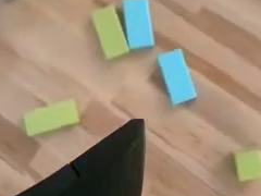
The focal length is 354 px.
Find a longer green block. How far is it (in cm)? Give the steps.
Location: (51, 117)
Edges: (22, 126), (79, 109)
Apparent size = sqrt((79 - 22)^2 + (126 - 109)^2) = 59 px
Physical size ≈ 6.9 cm
Distance = focal length * physical size / apparent size = 354 * 6.9 / 59 = 41.4 cm
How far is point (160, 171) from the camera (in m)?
0.421
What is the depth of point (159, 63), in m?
0.430
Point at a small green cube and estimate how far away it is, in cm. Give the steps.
Location: (249, 162)
Edges: (246, 149), (253, 180)
Apparent size = sqrt((253 - 246)^2 + (180 - 149)^2) = 32 px
Physical size ≈ 3.4 cm
Distance = focal length * physical size / apparent size = 354 * 3.4 / 32 = 37.6 cm
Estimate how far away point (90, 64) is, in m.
0.436
